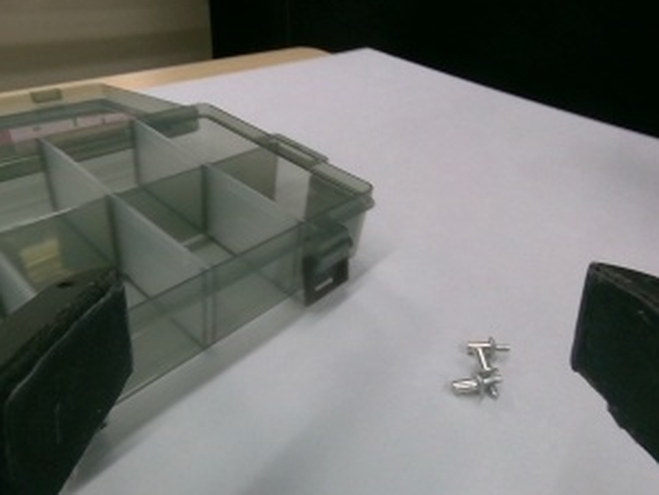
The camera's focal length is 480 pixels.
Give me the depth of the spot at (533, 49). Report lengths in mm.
824 mm
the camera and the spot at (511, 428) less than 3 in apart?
no
